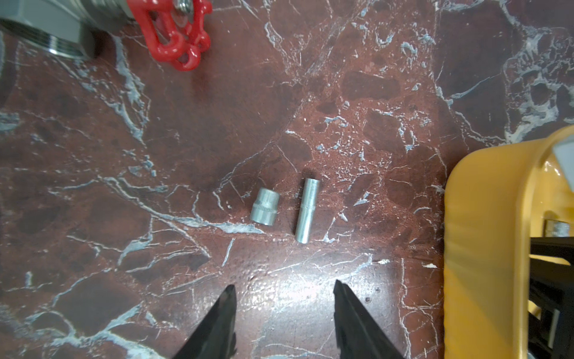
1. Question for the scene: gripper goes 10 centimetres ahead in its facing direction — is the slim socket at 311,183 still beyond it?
no
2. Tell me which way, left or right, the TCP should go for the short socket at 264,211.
left
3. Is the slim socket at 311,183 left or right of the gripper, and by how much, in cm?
right: 1.9 centimetres
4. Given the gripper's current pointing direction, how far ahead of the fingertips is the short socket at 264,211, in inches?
2.1 inches
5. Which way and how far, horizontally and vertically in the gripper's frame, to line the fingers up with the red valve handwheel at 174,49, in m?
left: 0.058 metres, up: 0.097 metres
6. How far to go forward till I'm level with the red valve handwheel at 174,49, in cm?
6.0 centimetres
